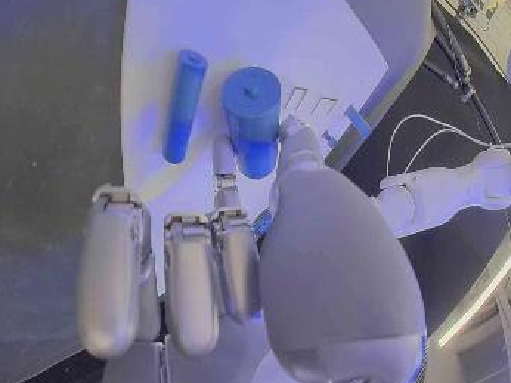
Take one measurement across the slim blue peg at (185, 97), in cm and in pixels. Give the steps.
True size ≈ 5.0 cm
Opposite edges: (174, 163), (194, 53)
Size in the image = √((194 − 174)² + (163 − 53)²) = 112 px
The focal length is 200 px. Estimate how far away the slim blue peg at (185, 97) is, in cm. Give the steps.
Depth = focal length × true size / size in the image = 200 × 5.0 / 112 = 8.9 cm
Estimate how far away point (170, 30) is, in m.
0.07
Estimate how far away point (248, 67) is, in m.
0.11
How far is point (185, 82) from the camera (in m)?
0.08
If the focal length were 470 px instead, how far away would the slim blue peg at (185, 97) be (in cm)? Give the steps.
Depth = focal length × true size / size in the image = 470 × 5.0 / 112 = 21.0 cm
